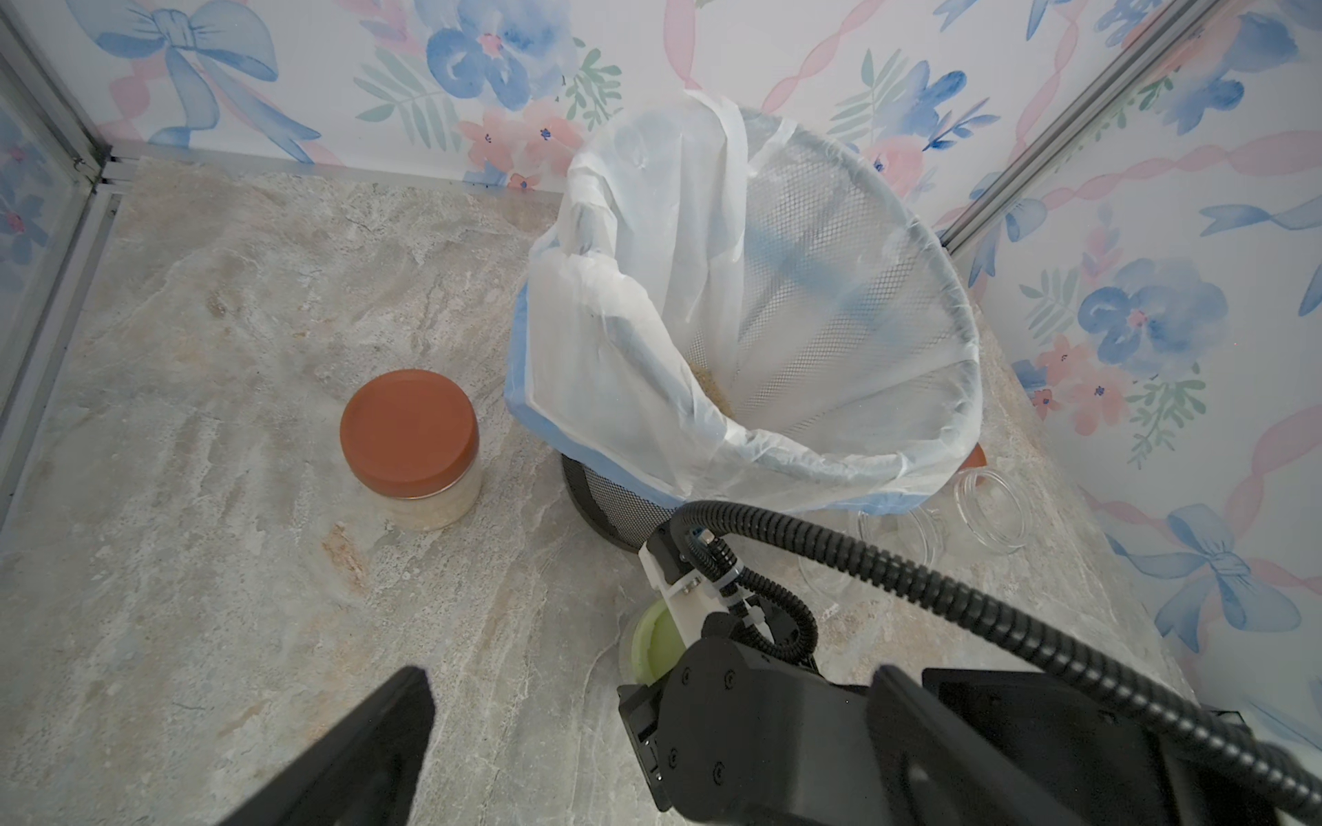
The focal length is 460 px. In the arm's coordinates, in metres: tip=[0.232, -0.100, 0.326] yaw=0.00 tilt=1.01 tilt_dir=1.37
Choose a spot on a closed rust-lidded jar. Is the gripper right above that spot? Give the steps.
Closed rust-lidded jar: at (409, 436)
Going straight down, the gripper lands at: (533, 693)
Offset right in the picture ≈ -0.104 m
Offset up in the picture ≈ 0.138 m
Picture right, in the arm's axes = (cos(yaw), sin(yaw)) = (cos(0.00), sin(0.00)) = (1.000, 0.000)
Picture up, in the arm's axes = (-sin(yaw), cos(yaw)) = (0.000, 1.000)
Move = offset right * picture right + offset up * picture up = -0.104 * (1.000, 0.000) + 0.138 * (0.000, 1.000) = (-0.104, 0.138) m
Goal = tip + move = (0.232, -0.100) + (-0.104, 0.138) = (0.128, 0.038) m
Length of the move = sqrt((-0.104)^2 + 0.138^2) = 0.173 m
Lined up (within 0.02 m)? 0.173 >= 0.02, so no
